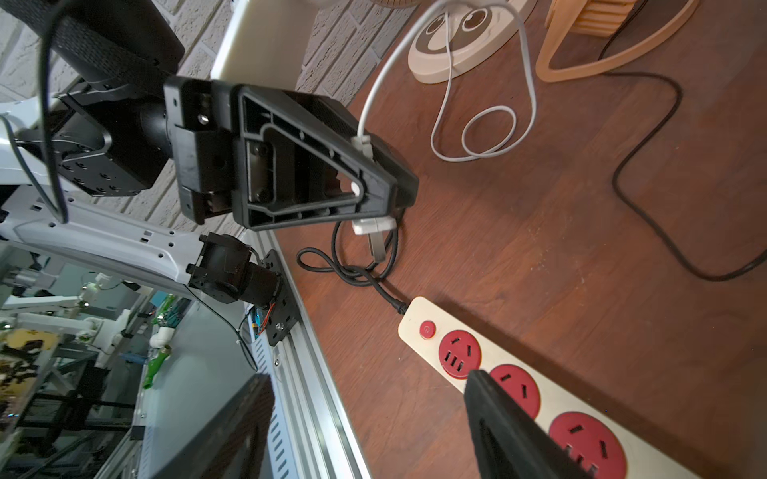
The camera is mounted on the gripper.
With zero at the image's left edge, would a horizontal ruler reading at the red button at (427, 326) exceed one at the power strip at (600, 444)?

no

Of the power strip at (600, 444) or the red button at (427, 326), which would a right-moving sweep hit last?

the power strip

